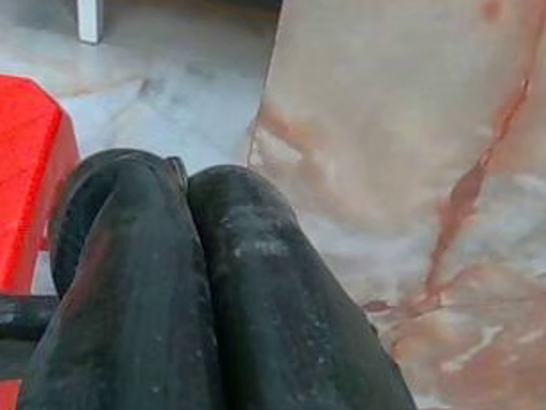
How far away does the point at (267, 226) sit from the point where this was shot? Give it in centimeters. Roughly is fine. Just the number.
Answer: 7
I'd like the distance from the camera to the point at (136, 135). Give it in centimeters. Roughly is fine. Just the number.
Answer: 112
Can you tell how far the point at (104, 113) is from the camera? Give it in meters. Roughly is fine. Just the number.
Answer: 1.14
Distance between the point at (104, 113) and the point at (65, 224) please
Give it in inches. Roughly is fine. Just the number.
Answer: 43
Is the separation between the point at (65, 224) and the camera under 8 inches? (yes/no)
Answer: Yes
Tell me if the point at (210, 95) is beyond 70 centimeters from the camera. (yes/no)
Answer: Yes
